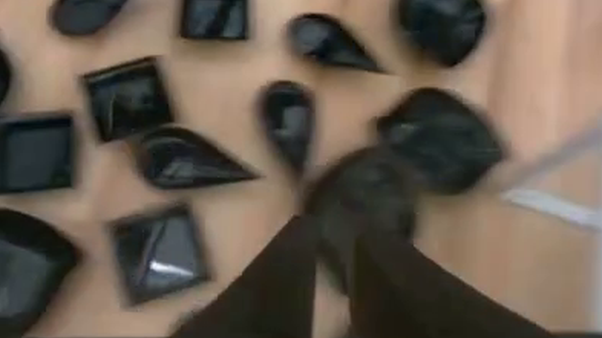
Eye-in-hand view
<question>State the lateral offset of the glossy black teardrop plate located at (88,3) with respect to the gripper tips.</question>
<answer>Probably 17.5 centimetres left.</answer>
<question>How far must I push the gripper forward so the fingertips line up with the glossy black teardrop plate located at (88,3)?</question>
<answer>32.7 centimetres along the approach axis.</answer>
